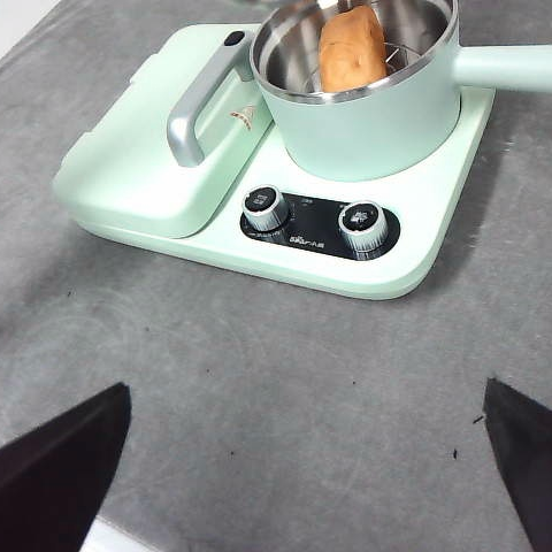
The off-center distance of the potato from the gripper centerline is 3 cm right.
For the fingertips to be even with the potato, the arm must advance 31 cm.
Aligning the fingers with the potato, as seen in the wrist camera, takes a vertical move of 9 cm up.
